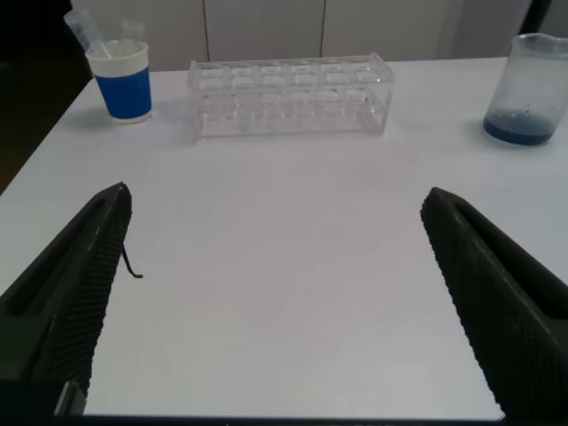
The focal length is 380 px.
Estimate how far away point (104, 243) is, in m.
0.096
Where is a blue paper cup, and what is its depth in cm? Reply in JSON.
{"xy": [122, 72], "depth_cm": 47.0}
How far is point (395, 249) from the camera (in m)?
0.328
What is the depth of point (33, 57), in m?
3.003
